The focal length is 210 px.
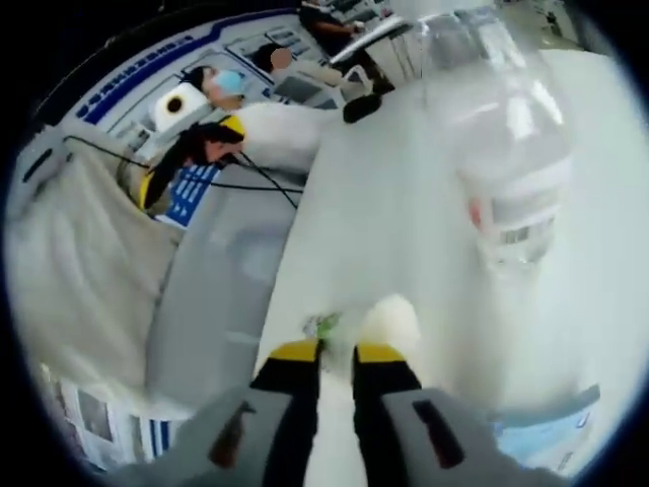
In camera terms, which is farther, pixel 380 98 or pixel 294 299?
pixel 380 98

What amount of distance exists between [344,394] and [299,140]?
466 mm

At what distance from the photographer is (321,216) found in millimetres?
311

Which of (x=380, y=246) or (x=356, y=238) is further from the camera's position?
(x=356, y=238)

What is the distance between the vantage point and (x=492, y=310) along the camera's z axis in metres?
0.116

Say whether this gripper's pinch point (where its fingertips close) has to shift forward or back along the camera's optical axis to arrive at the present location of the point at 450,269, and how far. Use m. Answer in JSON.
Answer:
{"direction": "forward", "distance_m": 0.026}

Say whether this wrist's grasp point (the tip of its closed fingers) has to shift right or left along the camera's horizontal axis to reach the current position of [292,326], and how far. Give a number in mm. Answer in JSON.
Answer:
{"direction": "left", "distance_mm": 63}

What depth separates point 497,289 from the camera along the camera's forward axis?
119 millimetres

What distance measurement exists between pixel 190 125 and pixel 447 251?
13.24 inches

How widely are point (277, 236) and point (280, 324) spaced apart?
16.3 centimetres

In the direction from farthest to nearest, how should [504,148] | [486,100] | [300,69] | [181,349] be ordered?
[300,69], [181,349], [486,100], [504,148]

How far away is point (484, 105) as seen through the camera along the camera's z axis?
0.611 ft

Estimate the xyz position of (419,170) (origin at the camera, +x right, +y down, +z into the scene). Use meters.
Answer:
(0.099, -0.088, 0.222)

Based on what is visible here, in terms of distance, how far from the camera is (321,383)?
0.595ft

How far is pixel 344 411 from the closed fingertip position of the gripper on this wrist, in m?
0.097

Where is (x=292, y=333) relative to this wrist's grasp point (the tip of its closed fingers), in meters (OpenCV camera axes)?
(-0.062, 0.050, 0.115)

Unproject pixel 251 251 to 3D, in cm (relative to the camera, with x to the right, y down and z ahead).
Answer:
(-14.0, 0.7, 34.4)

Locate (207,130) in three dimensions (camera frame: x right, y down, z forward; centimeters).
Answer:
(-15.7, -14.4, 19.9)

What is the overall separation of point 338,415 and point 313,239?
22.4 centimetres

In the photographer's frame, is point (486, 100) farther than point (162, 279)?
No

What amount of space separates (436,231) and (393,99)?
334mm

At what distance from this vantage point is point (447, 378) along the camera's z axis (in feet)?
0.376

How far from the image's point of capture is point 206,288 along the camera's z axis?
294 millimetres

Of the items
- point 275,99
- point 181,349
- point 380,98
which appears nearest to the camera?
point 181,349

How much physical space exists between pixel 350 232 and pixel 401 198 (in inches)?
2.87

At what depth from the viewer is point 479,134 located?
18.0 cm

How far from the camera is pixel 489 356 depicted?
10.2 centimetres
